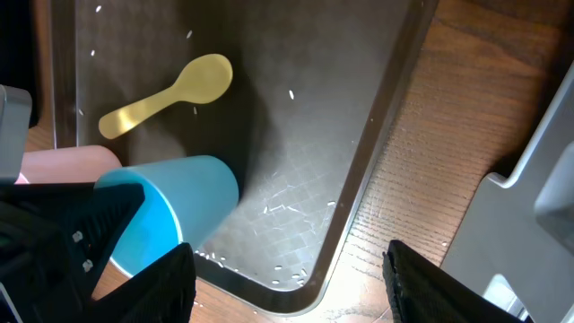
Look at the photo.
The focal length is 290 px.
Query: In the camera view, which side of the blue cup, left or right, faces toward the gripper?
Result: right
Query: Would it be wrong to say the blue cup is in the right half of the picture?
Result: yes
